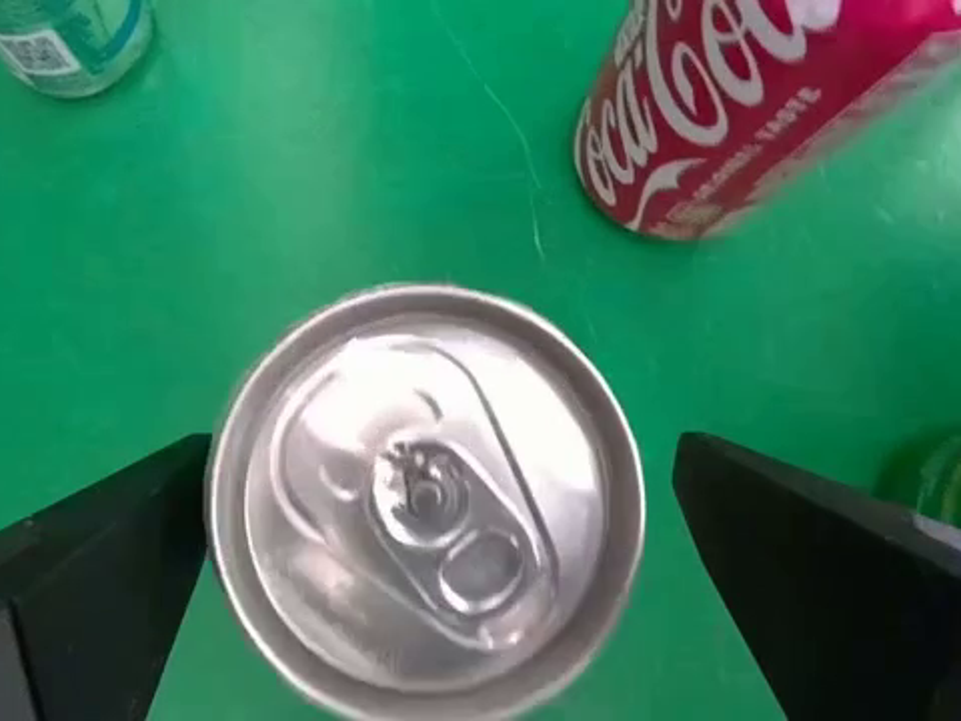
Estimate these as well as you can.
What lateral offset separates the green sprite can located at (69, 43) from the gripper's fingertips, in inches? left: 4.5 in
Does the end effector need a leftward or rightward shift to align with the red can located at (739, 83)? right
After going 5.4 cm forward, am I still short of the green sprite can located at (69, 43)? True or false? true
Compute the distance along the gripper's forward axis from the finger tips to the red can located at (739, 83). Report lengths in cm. 5.0 cm
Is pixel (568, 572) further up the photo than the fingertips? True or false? false
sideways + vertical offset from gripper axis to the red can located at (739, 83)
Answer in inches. right: 2.3 in, then up: 2.4 in
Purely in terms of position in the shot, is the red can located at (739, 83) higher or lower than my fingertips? higher
